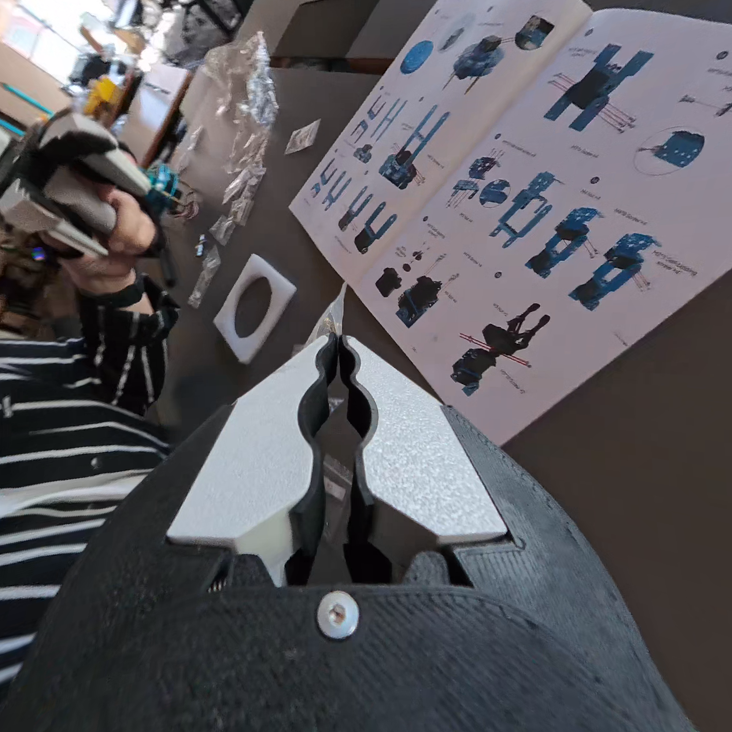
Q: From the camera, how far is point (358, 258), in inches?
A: 14.4 in
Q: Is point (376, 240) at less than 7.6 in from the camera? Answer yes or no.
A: No
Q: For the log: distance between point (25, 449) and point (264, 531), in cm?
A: 42.6 cm
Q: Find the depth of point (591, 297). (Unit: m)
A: 0.240 m
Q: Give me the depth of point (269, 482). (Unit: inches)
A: 2.9 in
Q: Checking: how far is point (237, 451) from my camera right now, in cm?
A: 8.0 cm
